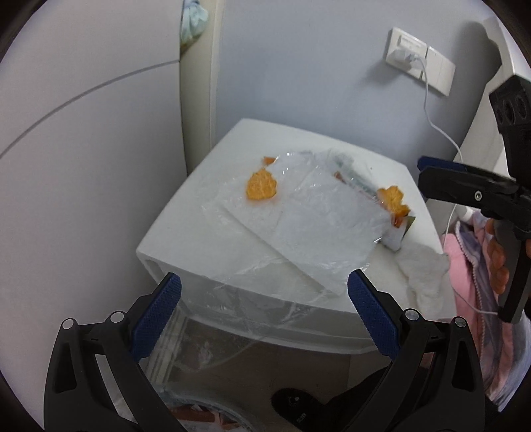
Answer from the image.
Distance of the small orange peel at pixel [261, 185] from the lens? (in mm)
208 mm
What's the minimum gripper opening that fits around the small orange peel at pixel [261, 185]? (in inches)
1.2 in
